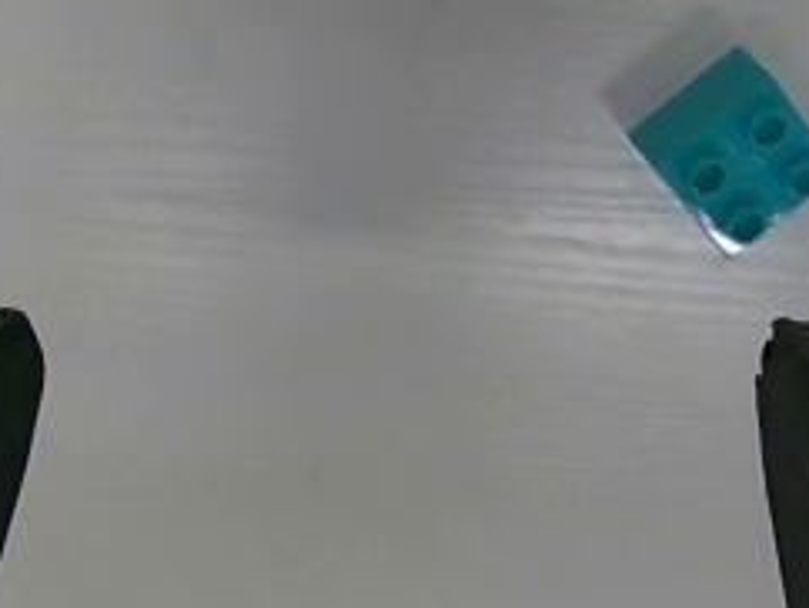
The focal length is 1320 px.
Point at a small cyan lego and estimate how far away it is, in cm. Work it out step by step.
Position in the image: (730, 148)
Edges: (684, 86), (786, 213)
Apparent size = sqrt((786 - 684)^2 + (213 - 86)^2) = 163 px
Physical size ≈ 3.5 cm
Depth = focal length * physical size / apparent size = 1320 * 3.5 / 163 = 28.3 cm
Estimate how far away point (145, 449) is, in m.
0.306
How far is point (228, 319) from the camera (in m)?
0.295
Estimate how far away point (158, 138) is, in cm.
27.3
